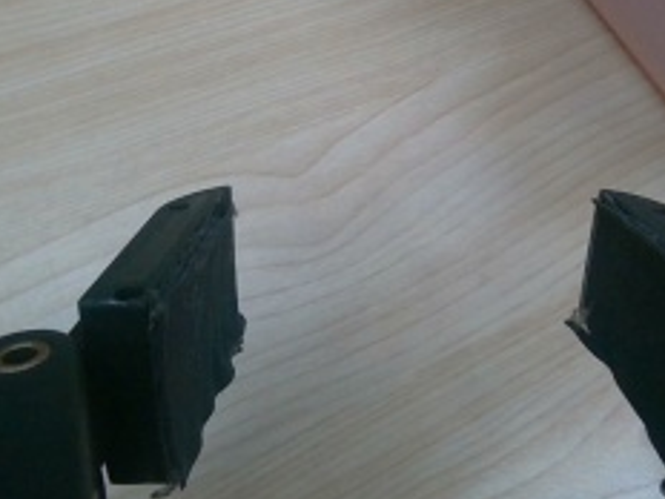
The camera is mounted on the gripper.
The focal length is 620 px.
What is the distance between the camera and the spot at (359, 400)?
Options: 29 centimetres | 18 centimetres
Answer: 18 centimetres
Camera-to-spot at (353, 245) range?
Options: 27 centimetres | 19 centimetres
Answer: 19 centimetres
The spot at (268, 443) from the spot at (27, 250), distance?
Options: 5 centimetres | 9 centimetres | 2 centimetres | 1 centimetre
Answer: 9 centimetres
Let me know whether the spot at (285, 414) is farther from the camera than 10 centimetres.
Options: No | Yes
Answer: Yes
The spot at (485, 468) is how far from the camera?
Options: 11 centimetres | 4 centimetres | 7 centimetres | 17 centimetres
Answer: 17 centimetres
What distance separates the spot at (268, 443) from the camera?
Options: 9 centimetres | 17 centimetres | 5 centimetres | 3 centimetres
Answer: 17 centimetres
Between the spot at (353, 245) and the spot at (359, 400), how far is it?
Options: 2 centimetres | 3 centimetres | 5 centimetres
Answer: 5 centimetres
